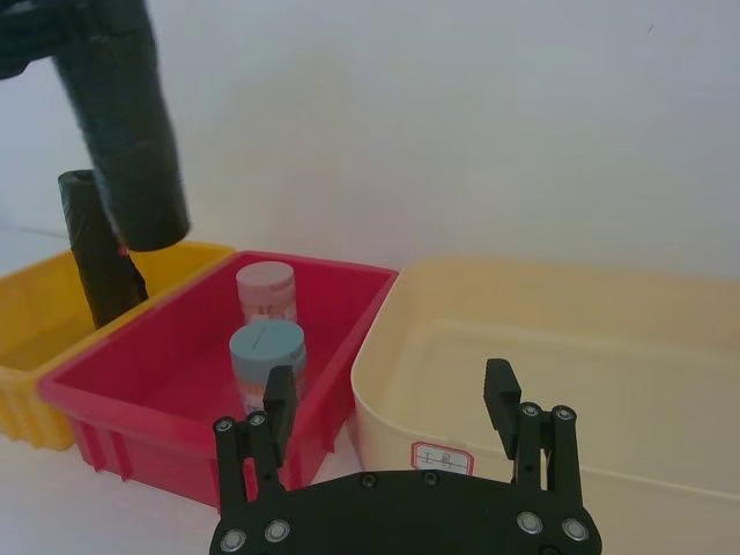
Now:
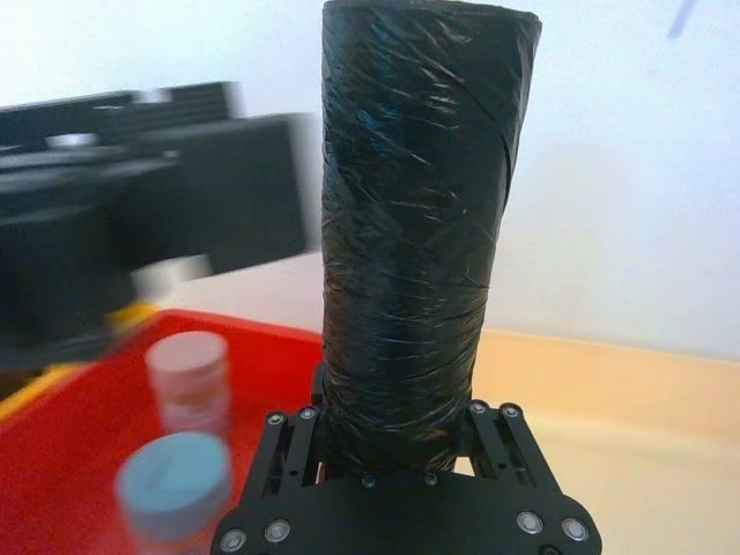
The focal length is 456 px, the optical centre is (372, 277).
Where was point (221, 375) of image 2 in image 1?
[292, 292]
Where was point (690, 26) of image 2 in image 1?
out of view
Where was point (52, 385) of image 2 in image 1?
[167, 298]
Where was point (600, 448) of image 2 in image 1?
[612, 355]
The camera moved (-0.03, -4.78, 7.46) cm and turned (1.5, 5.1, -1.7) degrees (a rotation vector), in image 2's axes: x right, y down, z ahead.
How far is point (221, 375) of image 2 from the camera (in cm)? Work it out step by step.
Same point in image 1: (292, 292)
Lens distortion: small
With the camera's turn undone = (292, 292) rotated by (-1.5, -5.1, 1.7) degrees = (249, 301)
Disparity in y = 301 - 375 = -74 px
Pixels from centre = 301 - 277 = 24 px
Depth = (focal length · move down - pixels from centre · move ahead) / disparity = (456 · (-4.78) - 24 · 7.46) / (-74) = (-2179.68 - 179.04) / (-74) = -2358.72 / (-74) = 31.9 cm
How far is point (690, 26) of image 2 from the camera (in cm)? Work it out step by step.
Same point in image 1: out of view, so can't triangulate
Depth ≈ 31.2 cm
